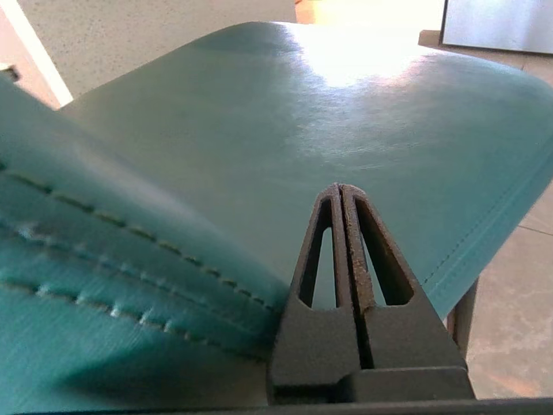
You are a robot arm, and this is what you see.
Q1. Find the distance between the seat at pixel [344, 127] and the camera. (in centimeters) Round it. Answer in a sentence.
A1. The distance between the lens and the seat at pixel [344, 127] is 25 cm.

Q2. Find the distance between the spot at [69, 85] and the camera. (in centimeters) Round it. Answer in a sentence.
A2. The distance between the lens and the spot at [69, 85] is 53 cm.

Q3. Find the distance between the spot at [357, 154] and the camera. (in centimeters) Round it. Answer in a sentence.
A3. The distance between the lens and the spot at [357, 154] is 23 cm.

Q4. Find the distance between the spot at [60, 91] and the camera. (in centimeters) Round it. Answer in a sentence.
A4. The distance between the lens and the spot at [60, 91] is 55 cm.

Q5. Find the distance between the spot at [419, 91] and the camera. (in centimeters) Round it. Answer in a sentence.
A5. The distance between the lens and the spot at [419, 91] is 27 cm.

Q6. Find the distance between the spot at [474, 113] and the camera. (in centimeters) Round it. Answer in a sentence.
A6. The distance between the lens and the spot at [474, 113] is 24 cm.

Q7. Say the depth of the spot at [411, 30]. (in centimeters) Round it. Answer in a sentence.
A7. From the viewpoint of this photo, the spot at [411, 30] is 198 cm away.

